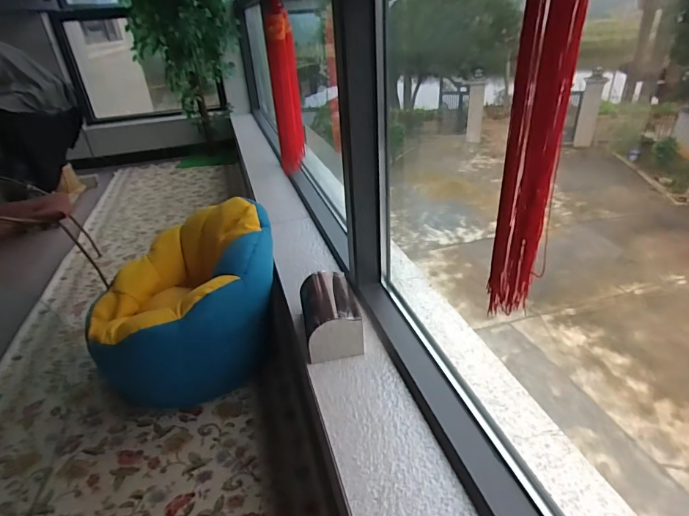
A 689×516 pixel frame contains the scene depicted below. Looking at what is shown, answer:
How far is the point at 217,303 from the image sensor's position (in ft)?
3.921

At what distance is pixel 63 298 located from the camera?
6.375ft

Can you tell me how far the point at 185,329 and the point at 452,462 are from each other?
81.3 centimetres

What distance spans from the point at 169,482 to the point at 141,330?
1.330 feet

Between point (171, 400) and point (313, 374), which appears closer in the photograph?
point (313, 374)

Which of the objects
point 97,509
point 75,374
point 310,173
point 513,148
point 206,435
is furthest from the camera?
point 310,173

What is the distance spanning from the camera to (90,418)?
1.267 meters

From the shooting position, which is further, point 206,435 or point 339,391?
point 206,435

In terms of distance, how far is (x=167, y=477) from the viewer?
110.6cm

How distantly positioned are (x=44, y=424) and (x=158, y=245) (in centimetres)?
68.9

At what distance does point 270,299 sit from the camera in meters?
1.369

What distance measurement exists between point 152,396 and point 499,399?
3.331ft

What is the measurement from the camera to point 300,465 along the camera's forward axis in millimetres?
1096

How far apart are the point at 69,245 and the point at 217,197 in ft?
3.118

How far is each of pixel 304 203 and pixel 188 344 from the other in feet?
2.498

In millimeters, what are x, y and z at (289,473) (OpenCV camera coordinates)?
(-142, 561, 1080)

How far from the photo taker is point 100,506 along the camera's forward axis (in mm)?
1044

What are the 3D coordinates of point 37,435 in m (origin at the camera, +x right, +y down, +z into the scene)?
(-0.985, 0.570, 1.331)

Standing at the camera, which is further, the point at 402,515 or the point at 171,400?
the point at 171,400

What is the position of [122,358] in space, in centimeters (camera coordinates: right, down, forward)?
(-63.1, 28.5, 118.2)

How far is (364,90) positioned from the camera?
91.3cm

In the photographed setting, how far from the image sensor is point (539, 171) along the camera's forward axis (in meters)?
0.328

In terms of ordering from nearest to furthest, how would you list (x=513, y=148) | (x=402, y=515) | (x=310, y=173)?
(x=513, y=148), (x=402, y=515), (x=310, y=173)
